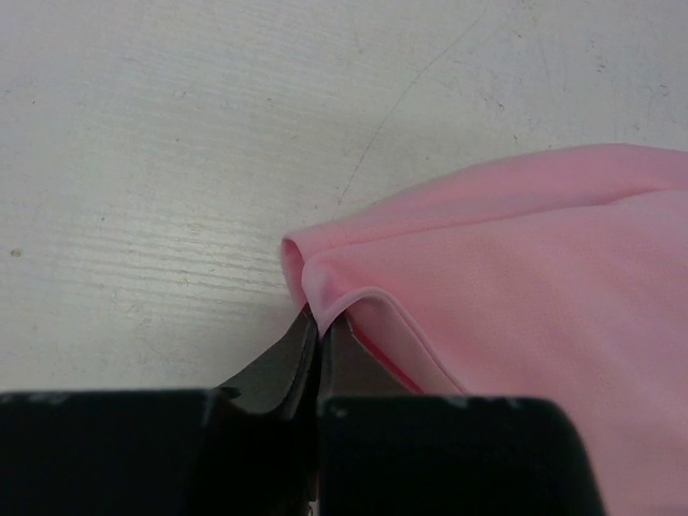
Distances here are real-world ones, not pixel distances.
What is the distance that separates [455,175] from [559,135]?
62 millimetres

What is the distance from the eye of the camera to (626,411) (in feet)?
0.580

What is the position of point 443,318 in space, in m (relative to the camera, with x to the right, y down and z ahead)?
(0.041, 0.023, 0.170)

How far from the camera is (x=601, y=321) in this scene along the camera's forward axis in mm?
180

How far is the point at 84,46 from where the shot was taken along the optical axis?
166 mm

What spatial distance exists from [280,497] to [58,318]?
13.0 centimetres

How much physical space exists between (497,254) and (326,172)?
0.260ft

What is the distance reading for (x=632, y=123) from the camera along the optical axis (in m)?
0.211

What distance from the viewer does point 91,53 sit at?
166 mm

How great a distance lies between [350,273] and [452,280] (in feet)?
0.138

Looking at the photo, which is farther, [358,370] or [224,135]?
[224,135]

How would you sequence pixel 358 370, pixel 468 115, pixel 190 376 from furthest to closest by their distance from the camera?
1. pixel 468 115
2. pixel 190 376
3. pixel 358 370

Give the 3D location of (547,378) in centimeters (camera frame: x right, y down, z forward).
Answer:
(8.5, 4.8, 17.4)

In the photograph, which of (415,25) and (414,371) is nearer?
(414,371)

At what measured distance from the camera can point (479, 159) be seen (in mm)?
192

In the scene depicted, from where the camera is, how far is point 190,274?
16.2 centimetres

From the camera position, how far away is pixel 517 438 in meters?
0.031

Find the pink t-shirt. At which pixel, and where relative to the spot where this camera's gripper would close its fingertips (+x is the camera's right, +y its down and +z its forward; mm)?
(517,290), offset (78, -5, 26)
